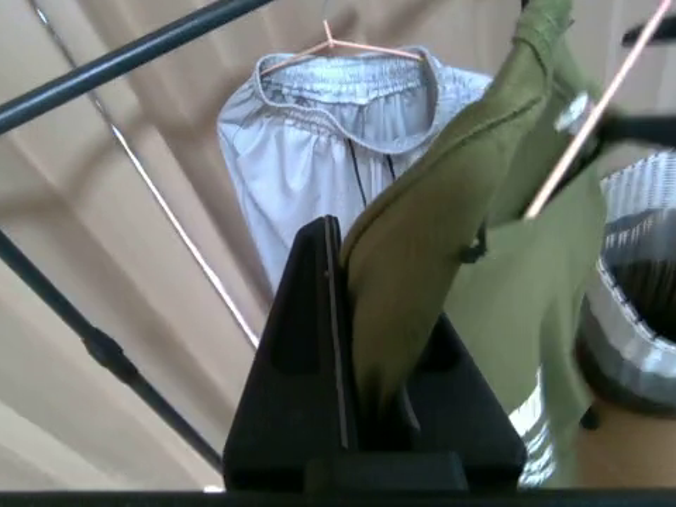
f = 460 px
### Please tell me the depth of the spot at (34, 362) as seen from the camera. Answer in mm. Answer in JSON.
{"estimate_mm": 776}

### Please tell me the depth of the spot at (103, 166) as seen from the camera. Answer in mm. Answer in JSON.
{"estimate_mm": 646}

### Please tell me the depth of the spot at (180, 73) as seen from the camera. Answer in mm. Answer in JSON.
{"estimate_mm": 670}

### Please tell me the depth of the spot at (254, 114) as seen from the camera. Answer in mm. Answer in JSON.
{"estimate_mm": 641}

### Please tell me the depth of the spot at (400, 62) as seen from the camera. Answer in mm. Answer in JSON.
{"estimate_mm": 537}

### Please tell me the depth of the spot at (630, 268) as seen from the camera. Answer in mm. Answer in JSON.
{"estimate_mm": 1288}

### How far is the spot at (34, 362) to the spot at (103, 166) (mm)? Answer in JSON.
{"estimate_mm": 391}

### Depth reading at the spot at (145, 357) (mm)? Answer in JSON.
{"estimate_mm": 883}

